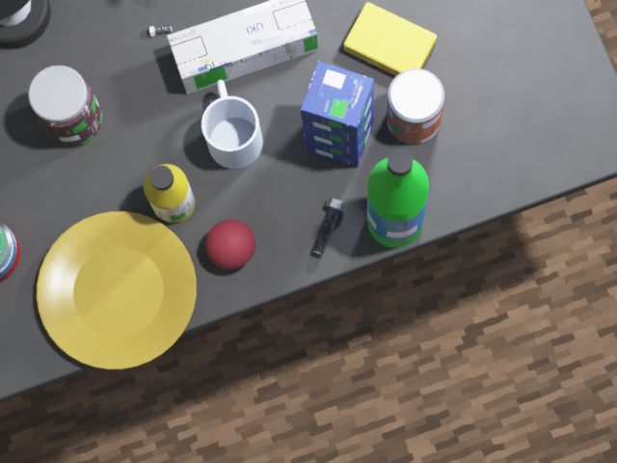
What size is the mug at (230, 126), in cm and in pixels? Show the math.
Real size ≈ 11.8 cm
Opposite edges: (217, 85), (244, 166)
Size in the image = √((244 - 217)² + (166 - 85)²) = 85 px
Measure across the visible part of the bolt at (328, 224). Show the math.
Real size ≈ 7.8 cm
Opposite edges: (318, 254), (338, 199)
Size in the image = √((338 - 318)² + (254 - 199)²) = 59 px
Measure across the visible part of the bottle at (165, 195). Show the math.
Real size ≈ 5.4 cm
Opposite edges: (151, 203), (188, 184)
Size in the image = √((188 - 151)² + (203 - 184)²) = 42 px
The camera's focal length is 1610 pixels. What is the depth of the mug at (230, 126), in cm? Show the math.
Distance = focal length · real size / size in the image = 1610 · 11.8 / 85 = 223.5 cm
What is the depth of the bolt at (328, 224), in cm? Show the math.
Distance = focal length · real size / size in the image = 1610 · 7.8 / 59 = 212.8 cm
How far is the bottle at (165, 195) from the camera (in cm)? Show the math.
Distance = focal length · real size / size in the image = 1610 · 5.4 / 42 = 207.0 cm
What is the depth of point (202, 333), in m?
2.877
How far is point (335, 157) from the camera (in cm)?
218.4
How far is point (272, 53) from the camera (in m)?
2.186
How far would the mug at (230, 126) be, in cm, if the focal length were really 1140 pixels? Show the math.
Distance = focal length · real size / size in the image = 1140 · 11.8 / 85 = 158.3 cm
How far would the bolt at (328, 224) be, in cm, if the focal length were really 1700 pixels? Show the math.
Distance = focal length · real size / size in the image = 1700 · 7.8 / 59 = 224.7 cm
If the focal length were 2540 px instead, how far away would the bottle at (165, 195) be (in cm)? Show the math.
Distance = focal length · real size / size in the image = 2540 · 5.4 / 42 = 326.6 cm
